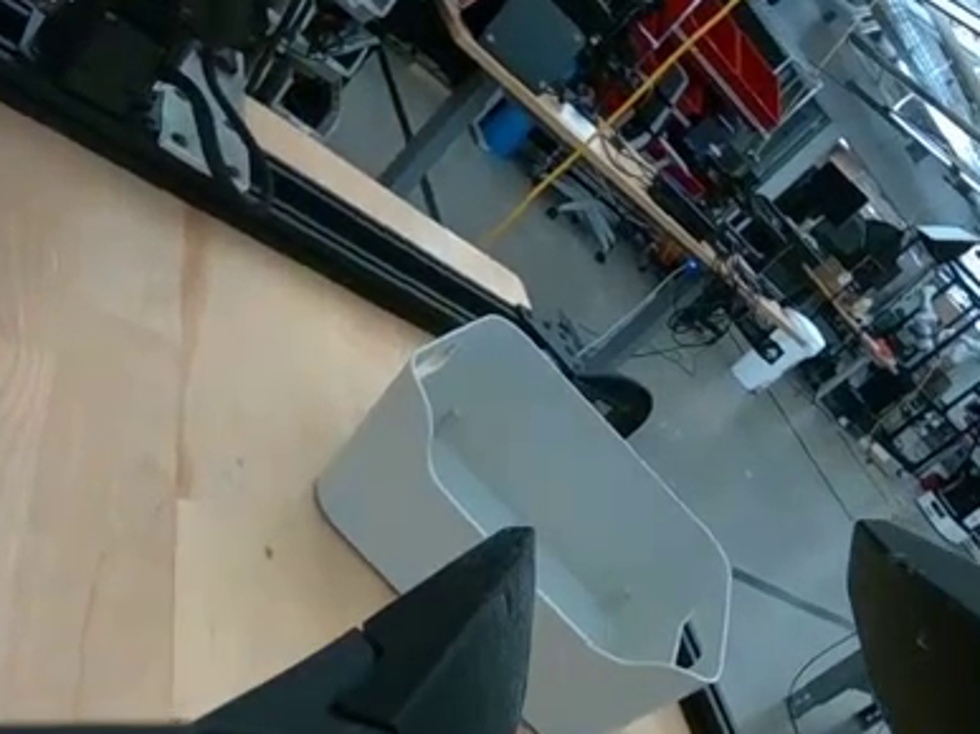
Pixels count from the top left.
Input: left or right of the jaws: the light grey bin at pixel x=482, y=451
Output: Looks like left.
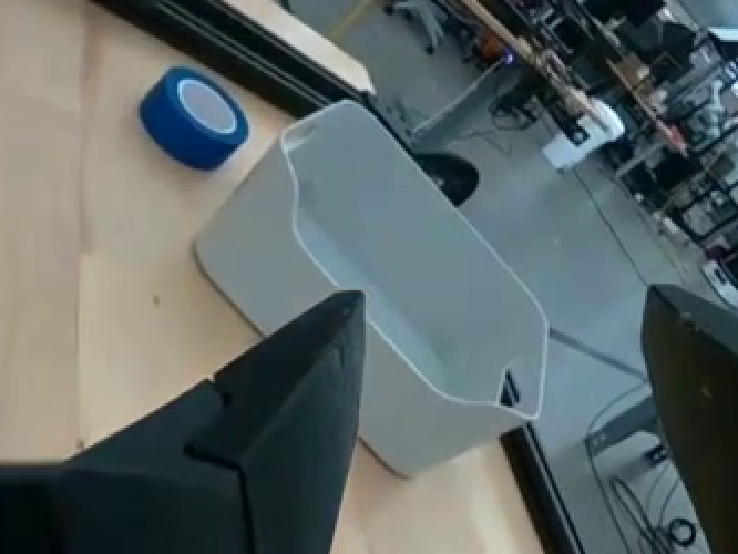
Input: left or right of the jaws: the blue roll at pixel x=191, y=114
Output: Looks like left.
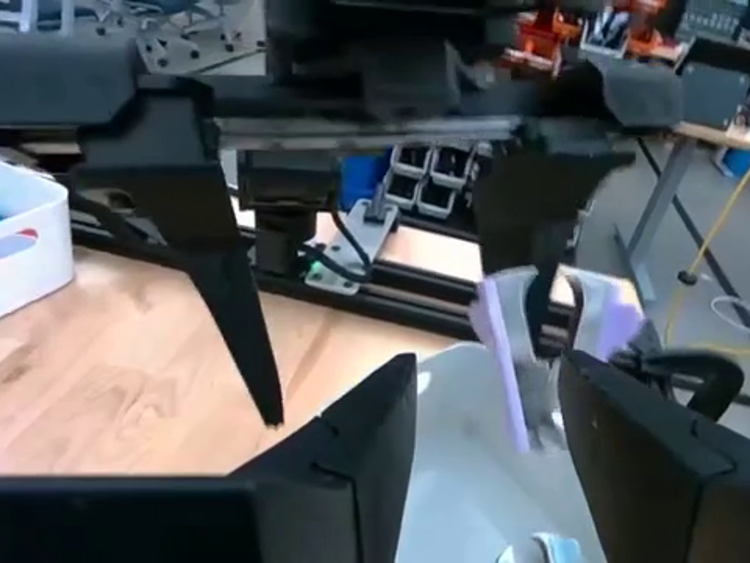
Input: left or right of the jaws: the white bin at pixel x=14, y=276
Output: Looks like left.
